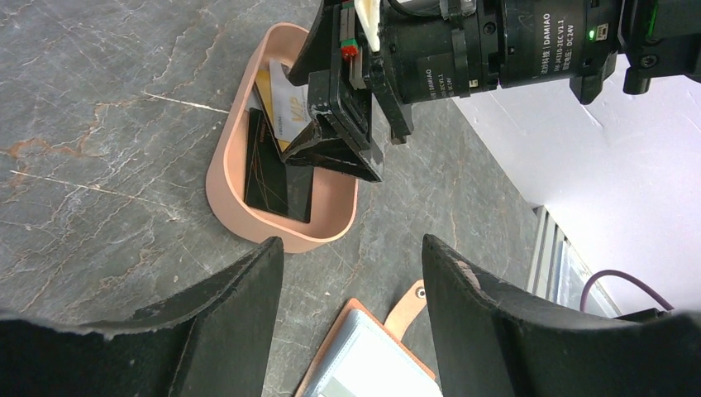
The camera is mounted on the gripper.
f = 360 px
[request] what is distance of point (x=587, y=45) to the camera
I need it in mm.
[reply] Looks like 170 millimeters.
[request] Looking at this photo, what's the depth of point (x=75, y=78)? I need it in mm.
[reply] It's about 217 millimeters away.
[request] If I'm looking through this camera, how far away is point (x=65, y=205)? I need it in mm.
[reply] 190 millimeters, roughly.
